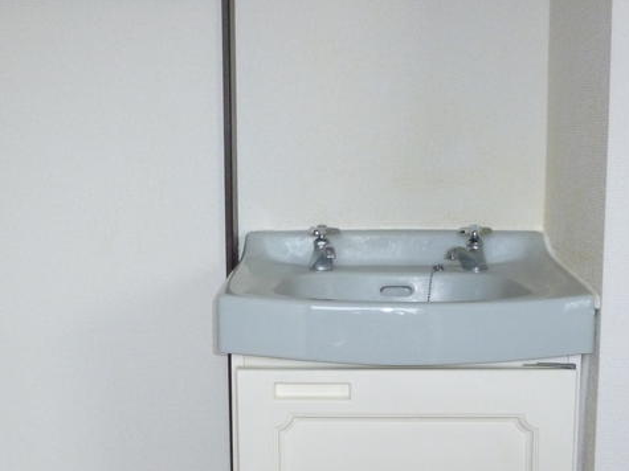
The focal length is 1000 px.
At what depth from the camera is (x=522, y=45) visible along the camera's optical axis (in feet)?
6.89

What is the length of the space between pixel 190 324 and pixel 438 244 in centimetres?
54

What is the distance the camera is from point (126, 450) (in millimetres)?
2072

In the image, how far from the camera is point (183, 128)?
2007 millimetres

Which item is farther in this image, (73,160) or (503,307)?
(73,160)

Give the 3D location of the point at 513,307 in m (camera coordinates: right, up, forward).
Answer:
(0.32, -0.12, 1.61)

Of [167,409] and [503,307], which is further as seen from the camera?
[167,409]

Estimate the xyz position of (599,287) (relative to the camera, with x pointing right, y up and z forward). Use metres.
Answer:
(0.47, -0.09, 1.66)

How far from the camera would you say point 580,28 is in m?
1.80

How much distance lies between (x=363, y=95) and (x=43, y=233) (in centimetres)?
72

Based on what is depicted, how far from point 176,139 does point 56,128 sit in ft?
0.80

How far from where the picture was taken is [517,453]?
65.5 inches

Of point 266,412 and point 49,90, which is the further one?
point 49,90

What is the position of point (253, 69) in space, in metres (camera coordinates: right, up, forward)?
(-0.13, 0.34, 2.11)

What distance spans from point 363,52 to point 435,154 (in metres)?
0.26

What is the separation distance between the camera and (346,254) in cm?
209

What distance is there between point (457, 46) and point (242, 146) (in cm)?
49

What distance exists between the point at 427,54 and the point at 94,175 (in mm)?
728

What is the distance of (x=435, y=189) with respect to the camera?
2.14m

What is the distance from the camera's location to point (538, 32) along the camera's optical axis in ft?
6.88

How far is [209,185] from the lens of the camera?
202 centimetres
